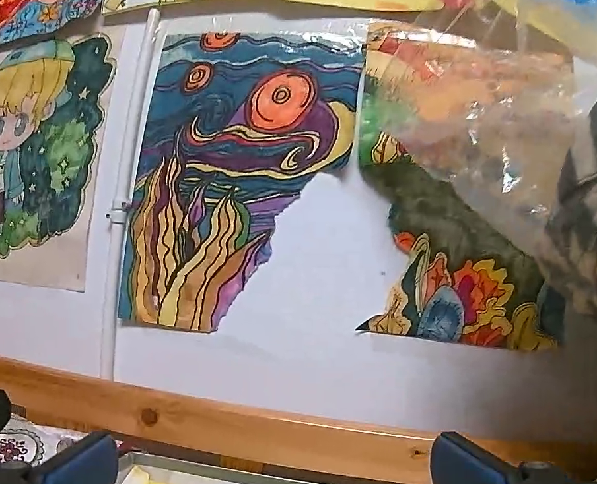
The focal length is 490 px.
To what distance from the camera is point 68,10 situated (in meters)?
0.606

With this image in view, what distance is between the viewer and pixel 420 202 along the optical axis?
1.727ft

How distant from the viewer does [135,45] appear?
23.34 inches

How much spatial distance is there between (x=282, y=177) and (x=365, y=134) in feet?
0.346

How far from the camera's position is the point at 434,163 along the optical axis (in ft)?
1.423

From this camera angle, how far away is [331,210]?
0.545 meters

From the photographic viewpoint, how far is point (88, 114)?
1.953 ft

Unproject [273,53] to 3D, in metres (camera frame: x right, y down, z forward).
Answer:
(-0.028, -0.231, 0.566)

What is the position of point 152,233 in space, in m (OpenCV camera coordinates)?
(-0.174, -0.013, 0.569)

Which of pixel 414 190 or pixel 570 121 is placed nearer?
pixel 570 121

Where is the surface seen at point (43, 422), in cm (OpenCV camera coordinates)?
(-30.8, 20.9, 50.1)

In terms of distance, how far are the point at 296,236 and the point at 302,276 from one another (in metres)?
0.045

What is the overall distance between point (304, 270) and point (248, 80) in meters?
0.238

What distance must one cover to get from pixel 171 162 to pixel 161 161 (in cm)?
1.3

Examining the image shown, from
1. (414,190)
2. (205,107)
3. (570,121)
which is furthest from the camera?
(205,107)

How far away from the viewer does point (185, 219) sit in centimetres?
56.6

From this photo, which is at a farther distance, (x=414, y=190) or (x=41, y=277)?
(x=41, y=277)

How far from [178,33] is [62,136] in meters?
0.207

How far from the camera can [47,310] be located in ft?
1.922

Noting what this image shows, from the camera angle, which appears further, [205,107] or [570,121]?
[205,107]

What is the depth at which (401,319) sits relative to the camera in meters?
0.525

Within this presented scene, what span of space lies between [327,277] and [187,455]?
248mm

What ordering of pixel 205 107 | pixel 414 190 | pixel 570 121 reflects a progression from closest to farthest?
1. pixel 570 121
2. pixel 414 190
3. pixel 205 107
